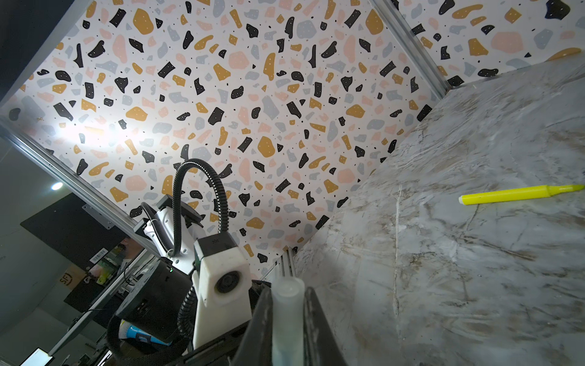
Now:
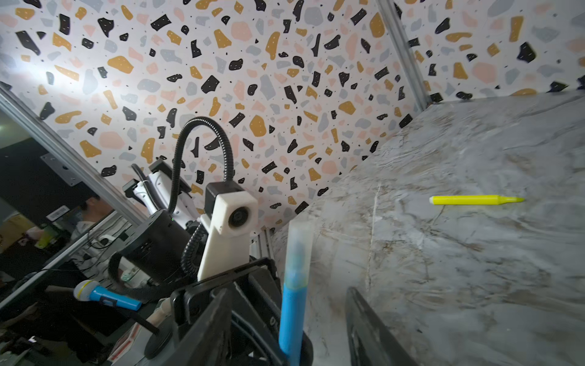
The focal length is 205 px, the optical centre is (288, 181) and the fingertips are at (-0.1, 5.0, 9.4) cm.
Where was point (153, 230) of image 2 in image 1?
[149, 287]
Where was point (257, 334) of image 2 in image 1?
out of view
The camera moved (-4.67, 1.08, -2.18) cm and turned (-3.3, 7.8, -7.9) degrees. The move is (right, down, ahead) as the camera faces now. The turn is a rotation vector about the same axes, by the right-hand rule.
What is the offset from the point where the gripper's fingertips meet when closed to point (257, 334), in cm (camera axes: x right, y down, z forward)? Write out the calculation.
In image 1: out of view, so can't triangulate
Depth by eye: about 14.1 cm
Right of the camera: about -2.1 cm
Down from the camera: about 9.9 cm
From the fingertips = (right, down, depth) - fingertips = (-2.1, 9.9, 14.1) - (-0.1, 5.0, 9.4) = (-2.0, 4.9, 4.7) cm
Is that point where the fingertips would close? no
